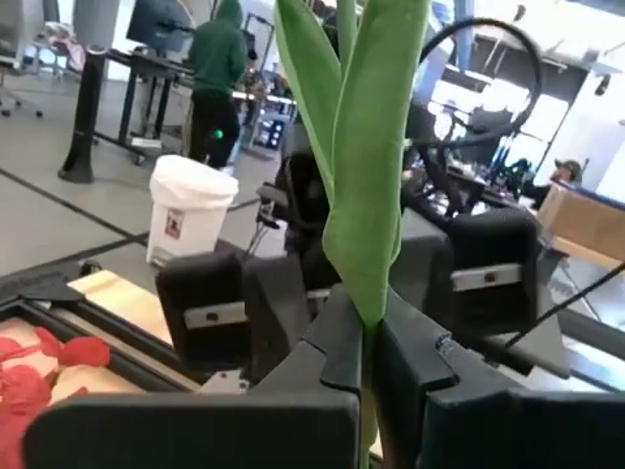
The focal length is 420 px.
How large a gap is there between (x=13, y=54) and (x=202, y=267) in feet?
18.019

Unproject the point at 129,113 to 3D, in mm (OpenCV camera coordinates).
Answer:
(-1837, -1210, 4269)

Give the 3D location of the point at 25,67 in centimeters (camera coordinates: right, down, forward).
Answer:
(-301.9, -176.0, 446.9)

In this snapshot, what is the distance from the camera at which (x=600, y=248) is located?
71.50 inches

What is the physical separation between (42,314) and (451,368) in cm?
66.5

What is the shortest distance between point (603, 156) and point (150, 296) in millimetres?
5215

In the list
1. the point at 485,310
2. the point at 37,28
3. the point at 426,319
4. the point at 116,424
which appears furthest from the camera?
the point at 37,28

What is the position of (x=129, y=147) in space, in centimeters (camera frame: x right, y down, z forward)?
(-185.5, -87.8, 431.2)

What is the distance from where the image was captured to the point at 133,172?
157.33 inches

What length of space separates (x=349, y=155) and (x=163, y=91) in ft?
16.159

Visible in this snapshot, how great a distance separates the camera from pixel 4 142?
11.814 feet

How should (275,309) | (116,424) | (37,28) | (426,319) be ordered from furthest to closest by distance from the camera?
1. (37,28)
2. (275,309)
3. (426,319)
4. (116,424)

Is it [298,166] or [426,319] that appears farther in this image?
[298,166]

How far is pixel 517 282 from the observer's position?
208 millimetres

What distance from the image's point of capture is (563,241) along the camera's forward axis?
1848 millimetres

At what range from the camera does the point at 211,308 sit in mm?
213

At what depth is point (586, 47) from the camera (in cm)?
457.6

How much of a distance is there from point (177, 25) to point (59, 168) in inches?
68.10

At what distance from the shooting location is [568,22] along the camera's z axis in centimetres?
459.5

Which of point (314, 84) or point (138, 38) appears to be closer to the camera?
point (314, 84)

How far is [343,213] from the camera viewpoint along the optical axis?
89 millimetres

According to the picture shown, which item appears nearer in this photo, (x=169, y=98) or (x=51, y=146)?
(x=51, y=146)

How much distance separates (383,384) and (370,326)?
0.012m
